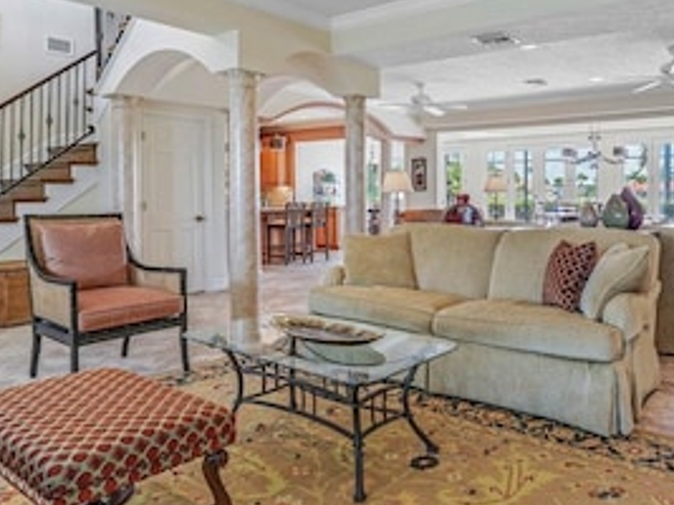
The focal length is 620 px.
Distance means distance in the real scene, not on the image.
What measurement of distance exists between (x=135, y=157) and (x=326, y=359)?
16.2 ft

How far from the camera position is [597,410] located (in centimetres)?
281

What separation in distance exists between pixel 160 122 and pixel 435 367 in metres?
4.98

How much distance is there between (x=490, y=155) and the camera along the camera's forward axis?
11.9 metres

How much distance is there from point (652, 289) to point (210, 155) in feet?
18.9

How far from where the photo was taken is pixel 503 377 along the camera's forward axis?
3219mm

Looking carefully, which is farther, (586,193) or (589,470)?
(586,193)

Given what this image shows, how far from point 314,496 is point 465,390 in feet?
4.01

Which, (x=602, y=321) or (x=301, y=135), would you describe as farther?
(x=301, y=135)

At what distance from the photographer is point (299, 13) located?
5303mm

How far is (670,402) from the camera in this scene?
321 centimetres

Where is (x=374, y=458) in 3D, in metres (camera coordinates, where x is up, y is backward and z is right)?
(-0.90, -2.79, 0.20)

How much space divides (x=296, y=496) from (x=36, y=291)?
105 inches

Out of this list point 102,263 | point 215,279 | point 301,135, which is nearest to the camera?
point 102,263

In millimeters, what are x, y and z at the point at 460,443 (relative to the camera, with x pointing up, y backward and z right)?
(-880, -2866, 605)

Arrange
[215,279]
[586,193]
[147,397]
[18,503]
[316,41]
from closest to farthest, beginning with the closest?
[147,397]
[18,503]
[316,41]
[215,279]
[586,193]

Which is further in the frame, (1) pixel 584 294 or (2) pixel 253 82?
(2) pixel 253 82

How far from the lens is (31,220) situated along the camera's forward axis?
15.3 feet

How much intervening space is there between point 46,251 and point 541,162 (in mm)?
9026

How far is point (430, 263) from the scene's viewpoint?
431cm

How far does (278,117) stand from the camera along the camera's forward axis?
1157cm

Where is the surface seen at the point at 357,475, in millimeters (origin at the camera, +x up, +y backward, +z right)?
(-840, -2417, 109)

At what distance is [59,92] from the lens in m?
7.69
